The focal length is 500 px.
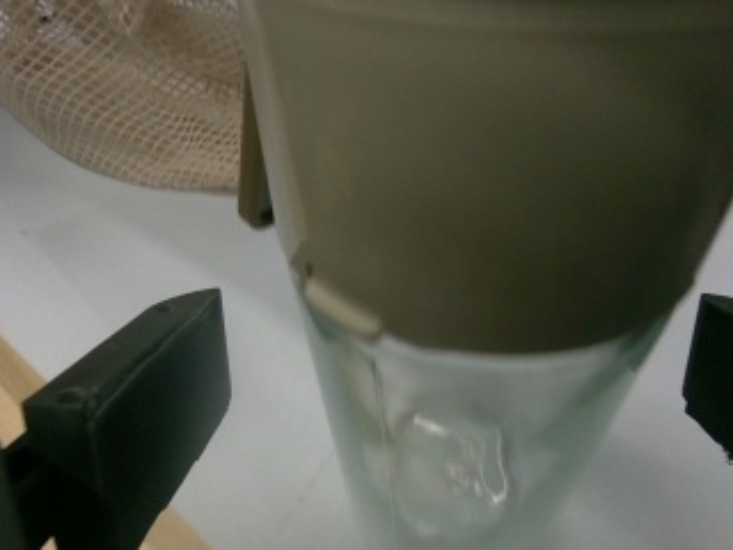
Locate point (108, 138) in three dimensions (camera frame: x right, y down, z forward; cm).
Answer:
(-14.2, -7.6, 28.7)

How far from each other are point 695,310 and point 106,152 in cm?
31.1

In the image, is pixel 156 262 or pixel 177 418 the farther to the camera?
pixel 156 262

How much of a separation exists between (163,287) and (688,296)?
23.1cm

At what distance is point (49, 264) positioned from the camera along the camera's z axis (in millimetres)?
244

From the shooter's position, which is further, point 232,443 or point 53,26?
point 53,26

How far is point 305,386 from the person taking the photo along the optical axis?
188 mm

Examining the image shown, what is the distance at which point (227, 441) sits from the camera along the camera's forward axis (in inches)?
6.86

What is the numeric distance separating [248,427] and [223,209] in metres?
0.13

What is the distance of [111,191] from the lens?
28.4 cm

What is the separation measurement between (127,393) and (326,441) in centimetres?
11.7

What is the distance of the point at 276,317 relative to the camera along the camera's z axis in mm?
213

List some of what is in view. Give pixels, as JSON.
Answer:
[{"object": "beige lid", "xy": [498, 147]}, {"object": "bottle", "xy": [452, 457]}]

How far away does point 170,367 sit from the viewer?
0.239ft

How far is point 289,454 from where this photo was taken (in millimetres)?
170

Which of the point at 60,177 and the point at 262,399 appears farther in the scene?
the point at 60,177

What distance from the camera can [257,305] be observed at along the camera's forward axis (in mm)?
217

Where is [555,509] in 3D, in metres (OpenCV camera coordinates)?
(0.058, 0.072, 0.148)
